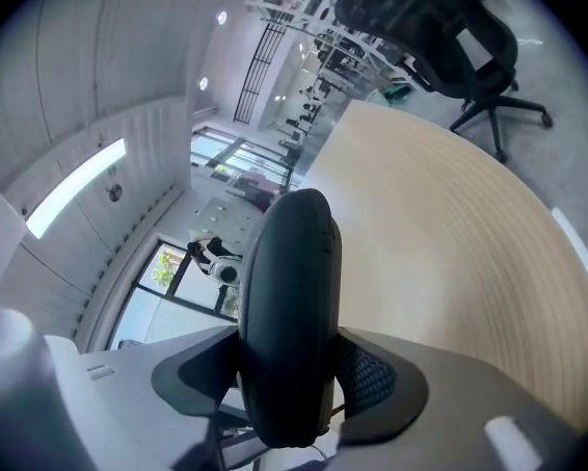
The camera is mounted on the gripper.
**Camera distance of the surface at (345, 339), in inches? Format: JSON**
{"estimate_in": 3.1}

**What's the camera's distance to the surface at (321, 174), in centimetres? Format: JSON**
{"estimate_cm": 64.3}

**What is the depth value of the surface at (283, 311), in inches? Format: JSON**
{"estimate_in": 3.0}

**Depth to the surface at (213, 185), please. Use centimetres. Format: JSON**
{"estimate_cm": 318.3}

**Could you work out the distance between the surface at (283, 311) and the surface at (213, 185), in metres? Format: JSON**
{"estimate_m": 3.761}

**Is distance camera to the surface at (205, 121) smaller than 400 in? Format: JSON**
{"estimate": true}

